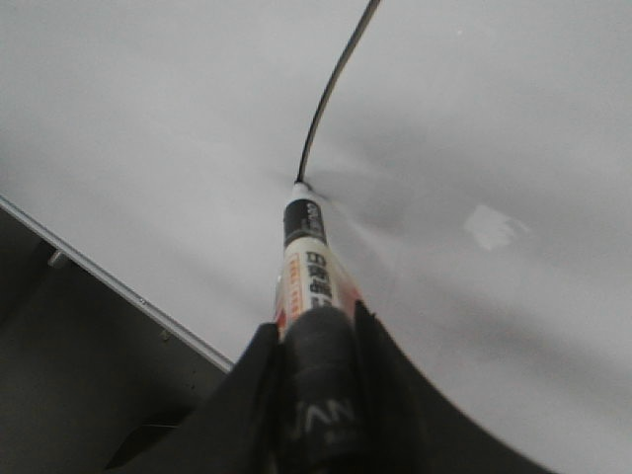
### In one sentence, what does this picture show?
A gripper holds a pen-like object with printed lettering over a flat surface, with a thin curving line leading away from its tip.

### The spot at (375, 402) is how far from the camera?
~80 mm

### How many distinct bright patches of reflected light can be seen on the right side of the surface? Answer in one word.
One

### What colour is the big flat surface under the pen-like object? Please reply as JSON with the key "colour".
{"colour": "light grey"}

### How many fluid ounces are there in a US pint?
16 fluid ounces

